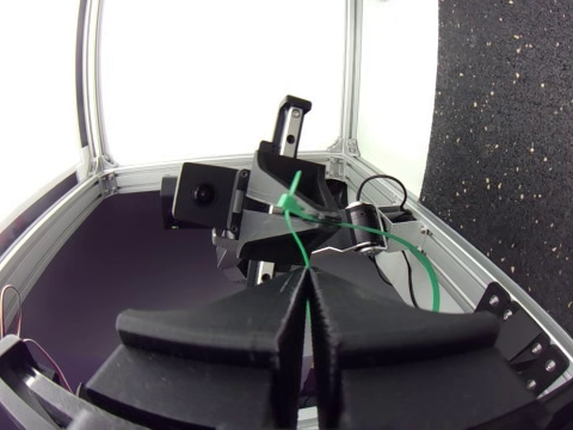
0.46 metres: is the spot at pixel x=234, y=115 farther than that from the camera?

yes

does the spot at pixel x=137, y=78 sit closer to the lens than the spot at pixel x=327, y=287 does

no

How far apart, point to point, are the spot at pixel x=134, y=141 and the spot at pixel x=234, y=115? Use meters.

0.314 metres

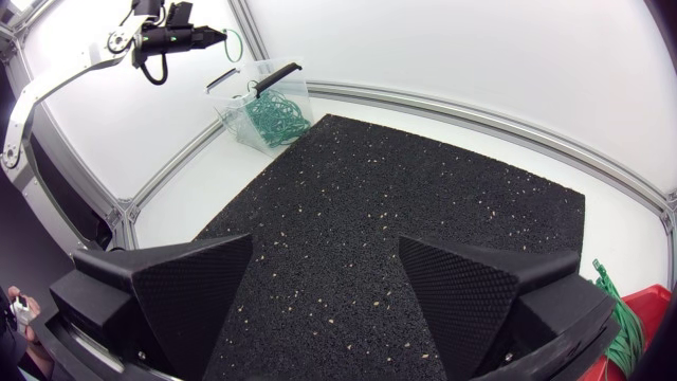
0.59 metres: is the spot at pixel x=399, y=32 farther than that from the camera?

no

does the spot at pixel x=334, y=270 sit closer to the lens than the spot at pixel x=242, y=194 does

yes

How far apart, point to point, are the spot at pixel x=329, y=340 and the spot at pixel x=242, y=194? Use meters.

0.332 metres

